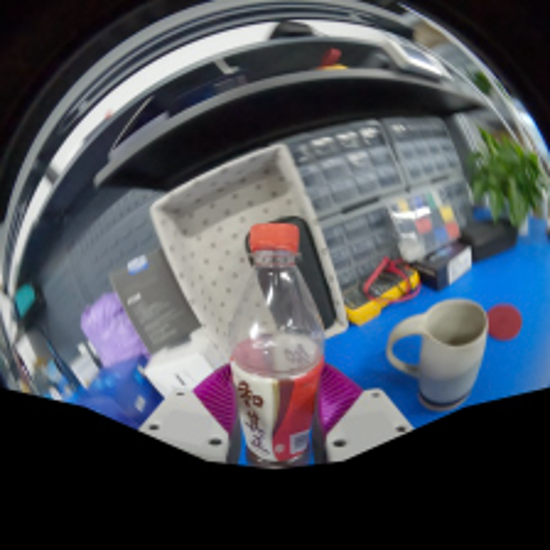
Prompt: How distant is the beige mug at <443, 349> from the white crate-like basket at <234, 234> in centimeters? Just the number.
Response: 37.2

Prompt: please estimate depth for the white crate-like basket at <234, 234>
Answer in centimeters. Just the number.
Response: 39.6

Prompt: What distance is point <435, 288> from the camera at in centimeters? Just the number.
Response: 33.8

